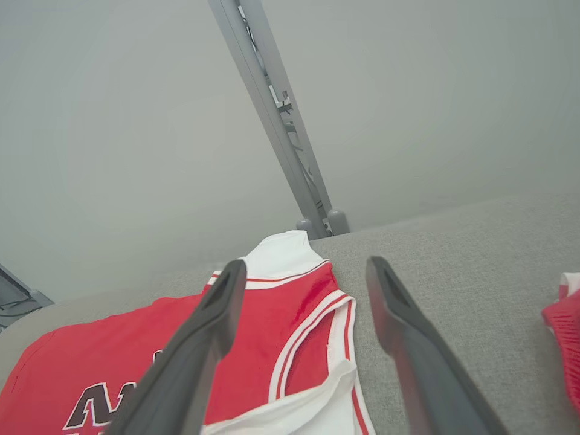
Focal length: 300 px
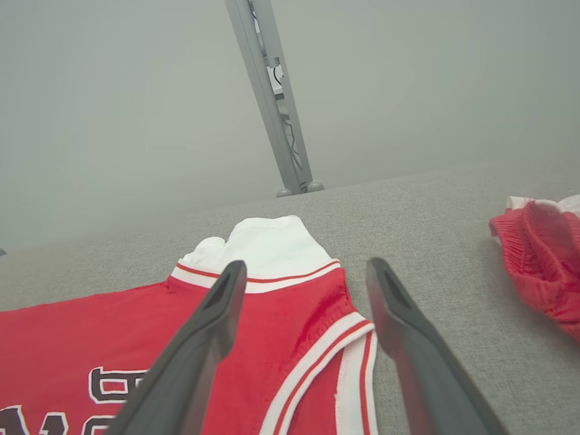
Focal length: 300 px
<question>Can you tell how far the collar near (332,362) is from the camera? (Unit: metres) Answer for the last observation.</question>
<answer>~0.177 m.</answer>
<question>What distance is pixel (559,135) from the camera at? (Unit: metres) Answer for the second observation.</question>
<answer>~0.556 m.</answer>
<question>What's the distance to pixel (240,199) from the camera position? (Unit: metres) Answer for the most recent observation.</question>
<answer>~0.728 m.</answer>
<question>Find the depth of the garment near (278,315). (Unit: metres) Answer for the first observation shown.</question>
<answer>~0.273 m.</answer>
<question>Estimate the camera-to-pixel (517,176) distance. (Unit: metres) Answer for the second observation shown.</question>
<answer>~0.303 m.</answer>
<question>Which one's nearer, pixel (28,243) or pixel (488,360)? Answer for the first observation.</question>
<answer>Pixel (488,360).</answer>
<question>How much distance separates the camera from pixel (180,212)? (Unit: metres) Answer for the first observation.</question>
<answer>~0.716 m.</answer>
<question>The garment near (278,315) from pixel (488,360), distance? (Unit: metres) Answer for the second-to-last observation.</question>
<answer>~0.169 m.</answer>
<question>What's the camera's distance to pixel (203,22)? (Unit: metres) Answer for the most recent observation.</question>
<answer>~0.557 m.</answer>
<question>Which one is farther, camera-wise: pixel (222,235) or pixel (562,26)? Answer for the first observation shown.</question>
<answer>Pixel (222,235).</answer>
